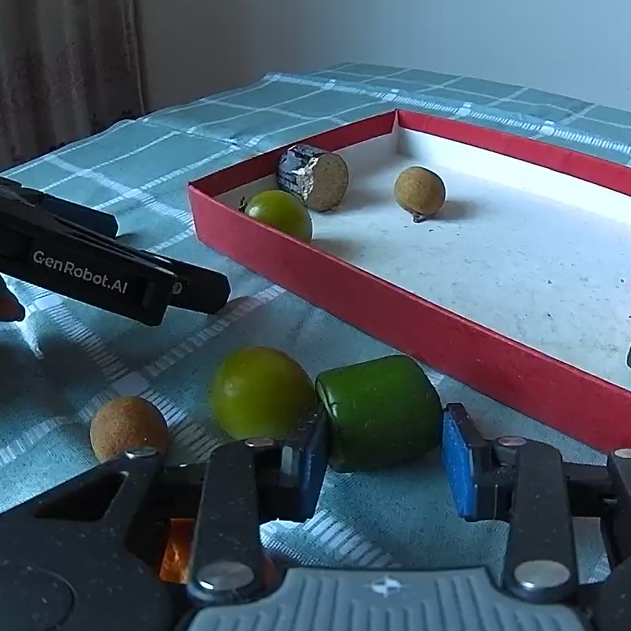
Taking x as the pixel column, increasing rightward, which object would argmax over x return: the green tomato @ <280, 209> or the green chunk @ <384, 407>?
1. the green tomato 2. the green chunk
2
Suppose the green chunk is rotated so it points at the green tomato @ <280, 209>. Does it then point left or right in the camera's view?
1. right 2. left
2
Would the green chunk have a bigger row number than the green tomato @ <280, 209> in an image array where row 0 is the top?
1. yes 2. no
1
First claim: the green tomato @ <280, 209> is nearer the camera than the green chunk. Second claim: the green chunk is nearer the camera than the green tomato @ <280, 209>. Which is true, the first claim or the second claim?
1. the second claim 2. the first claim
1
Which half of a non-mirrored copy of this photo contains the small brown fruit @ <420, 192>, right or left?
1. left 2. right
2
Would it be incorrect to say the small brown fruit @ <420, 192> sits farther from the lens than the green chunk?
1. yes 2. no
2
